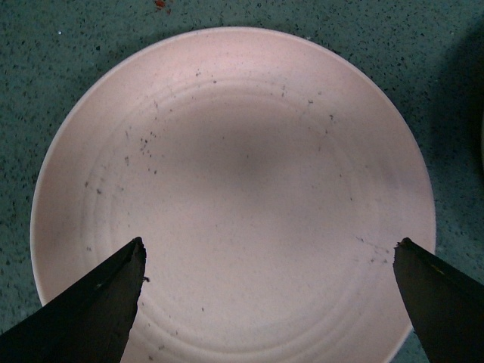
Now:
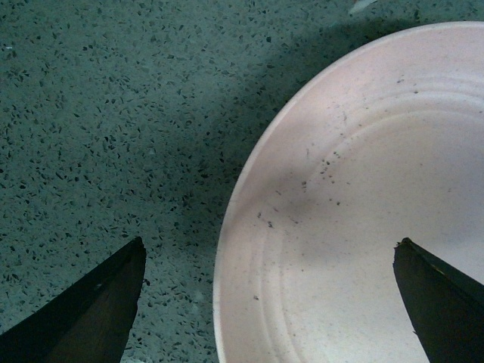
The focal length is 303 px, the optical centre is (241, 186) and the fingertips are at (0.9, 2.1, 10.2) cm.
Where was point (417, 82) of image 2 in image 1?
[213, 74]
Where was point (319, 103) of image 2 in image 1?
[124, 94]
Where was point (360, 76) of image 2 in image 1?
[157, 71]
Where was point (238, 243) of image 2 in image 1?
[62, 205]
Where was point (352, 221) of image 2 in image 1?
[167, 185]
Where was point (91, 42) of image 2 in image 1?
out of view
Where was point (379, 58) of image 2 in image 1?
[167, 57]
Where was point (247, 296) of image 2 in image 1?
[79, 247]
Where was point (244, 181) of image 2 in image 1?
[61, 155]
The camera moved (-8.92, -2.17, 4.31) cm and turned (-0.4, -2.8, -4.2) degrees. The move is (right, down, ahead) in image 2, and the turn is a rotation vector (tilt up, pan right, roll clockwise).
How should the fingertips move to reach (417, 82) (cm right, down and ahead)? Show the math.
Match in image 1: (213, 74)
Lens distortion: small
With the camera's turn undone = (213, 74) rotated by (0.4, 2.8, 4.2) degrees = (236, 71)
Shift in x = 236 - 417 = -181 px
Pixels from centre = 236 - 241 = -5 px
Depth = (focal length · move right - pixels from centre · move ahead) / shift = (303 · (-8.92) - (-5) · 4.31) / (-181) = (-2702.76 - (-21.55)) / (-181) = -2681.21 / (-181) = 14.8 cm
Right of the camera = (x - centre x) · depth / focal length = (417 - 241) · 14.8 / 303 = 8.6 cm
Down from the camera = (y - centre y) · depth / focal length = (82 - 186) · 14.8 / 303 = -5.1 cm
Offset = (right, down, depth) - fingertips = (8.6, -5.1, 14.8) - (0.9, 2.1, 10.2) = (7.7, -7.2, 4.6) cm
Is that point where the fingertips would close? no
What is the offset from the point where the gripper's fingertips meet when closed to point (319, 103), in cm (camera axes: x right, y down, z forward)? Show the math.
Match in image 1: (124, 94)
Lens distortion: small
With the camera's turn undone = (124, 94) rotated by (0.4, 2.8, 4.2) degrees = (147, 86)
Shift in x = 147 - 319 = -172 px
Pixels from centre = 147 - 241 = -94 px
Depth = (focal length · move right - pixels from centre · move ahead) / shift = (303 · (-8.92) - (-94) · 4.31) / (-172) = (-2702.76 - (-405.14)) / (-172) = -2297.62 / (-172) = 13.4 cm
Right of the camera = (x - centre x) · depth / focal length = (319 - 241) · 13.4 / 303 = 3.4 cm
Down from the camera = (y - centre y) · depth / focal length = (103 - 186) · 13.4 / 303 = -3.7 cm
Offset = (right, down, depth) - fingertips = (3.4, -3.7, 13.4) - (0.9, 2.1, 10.2) = (2.5, -5.8, 3.2) cm
Is that point where the fingertips would close? no
